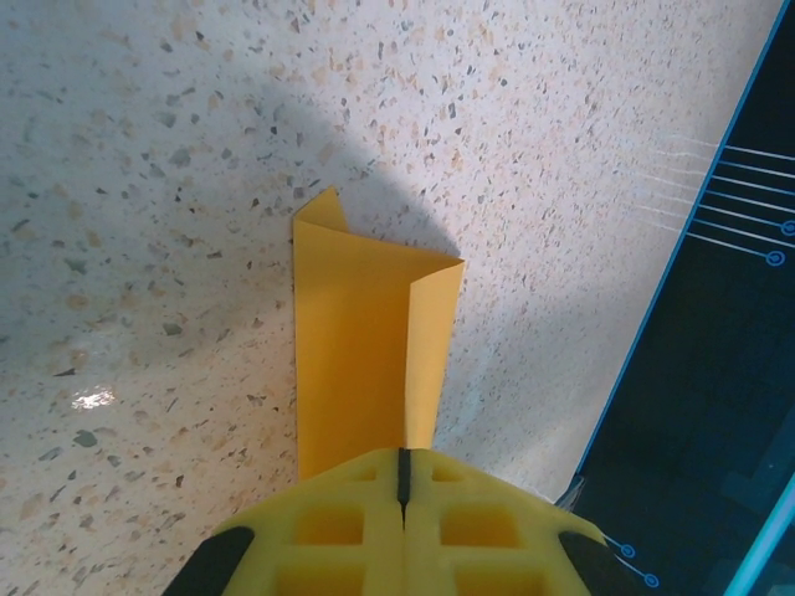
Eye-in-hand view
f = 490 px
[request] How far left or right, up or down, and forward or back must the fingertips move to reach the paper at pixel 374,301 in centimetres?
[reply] left by 0.9, up by 0.7 and forward by 5.9
